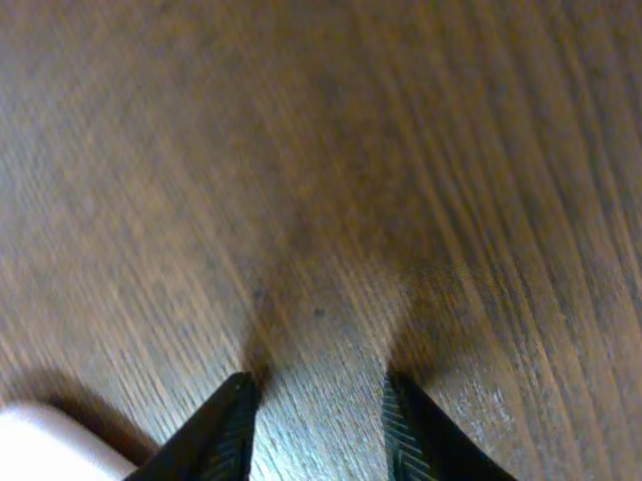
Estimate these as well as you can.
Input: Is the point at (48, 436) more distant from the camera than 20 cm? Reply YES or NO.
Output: NO
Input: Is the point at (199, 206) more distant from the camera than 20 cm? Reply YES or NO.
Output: NO
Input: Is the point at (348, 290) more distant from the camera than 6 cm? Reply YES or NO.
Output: YES
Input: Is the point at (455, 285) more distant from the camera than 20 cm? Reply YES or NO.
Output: NO
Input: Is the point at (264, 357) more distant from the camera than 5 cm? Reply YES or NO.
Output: YES
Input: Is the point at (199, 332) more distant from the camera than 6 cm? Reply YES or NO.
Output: YES
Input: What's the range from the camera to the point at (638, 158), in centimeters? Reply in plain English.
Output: As far as I can tell, the point at (638, 158) is 8.7 cm from the camera.
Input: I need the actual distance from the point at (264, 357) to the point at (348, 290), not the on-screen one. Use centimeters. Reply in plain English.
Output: The Euclidean distance from the point at (264, 357) to the point at (348, 290) measures 2.4 cm.
